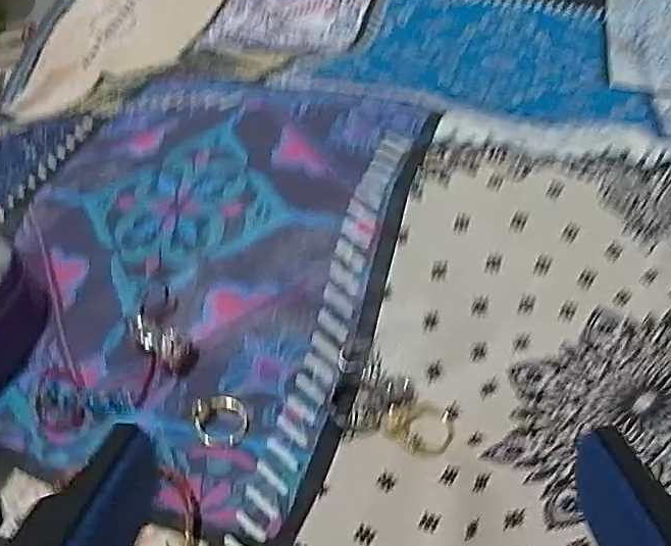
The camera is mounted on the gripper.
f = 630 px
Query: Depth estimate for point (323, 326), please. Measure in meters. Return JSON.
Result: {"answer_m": 0.253}
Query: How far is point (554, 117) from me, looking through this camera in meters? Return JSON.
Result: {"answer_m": 0.408}
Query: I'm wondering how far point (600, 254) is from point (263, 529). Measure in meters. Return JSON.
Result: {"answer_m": 0.170}
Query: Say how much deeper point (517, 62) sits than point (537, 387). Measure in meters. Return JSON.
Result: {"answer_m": 0.289}
